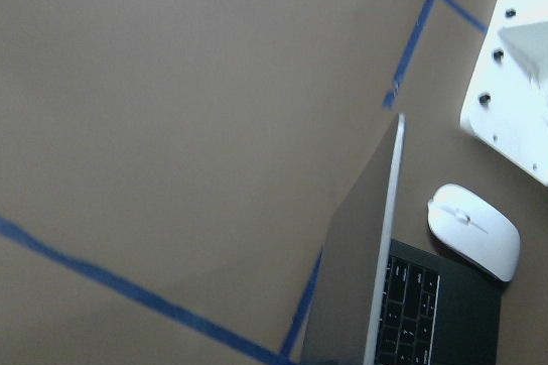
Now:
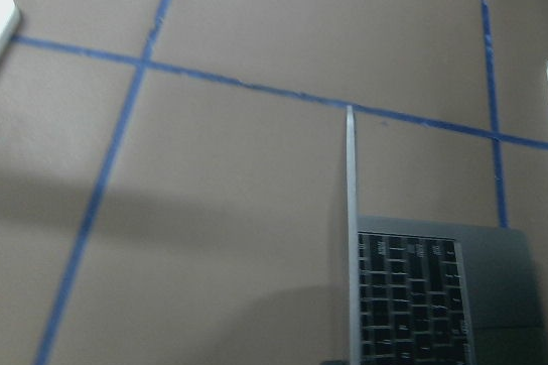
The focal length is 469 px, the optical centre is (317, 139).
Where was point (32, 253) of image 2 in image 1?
out of view
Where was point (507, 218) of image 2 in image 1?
[410, 59]
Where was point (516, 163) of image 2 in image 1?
[441, 21]
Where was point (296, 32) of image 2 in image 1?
out of view
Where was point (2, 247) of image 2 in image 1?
out of view
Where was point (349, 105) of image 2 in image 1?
out of view
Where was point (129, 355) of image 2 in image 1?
out of view
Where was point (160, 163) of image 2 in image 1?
out of view
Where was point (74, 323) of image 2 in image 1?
out of view
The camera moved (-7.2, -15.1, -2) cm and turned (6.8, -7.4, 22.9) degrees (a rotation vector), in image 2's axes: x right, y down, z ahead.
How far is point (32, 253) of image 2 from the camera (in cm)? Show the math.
In image 1: out of view, so can't triangulate
Depth ≈ 39.0 cm
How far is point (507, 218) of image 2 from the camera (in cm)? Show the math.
In image 1: (410, 59)
Lens distortion: small
Without the rotation = (410, 59) rotated by (-6.8, 7.4, -22.9) degrees = (443, 70)
Shift in y = 70 − 218 = -148 px
Pixels from centre = 70 − 139 = -69 px
Depth = (focal length × move down − pixels from centre × move ahead) / shift = (469 × (-15.1) − (-69) × (-2)) / (-148) = (-7081.9 − 138) / (-148) = -7219.9 / (-148) = 48.8 cm
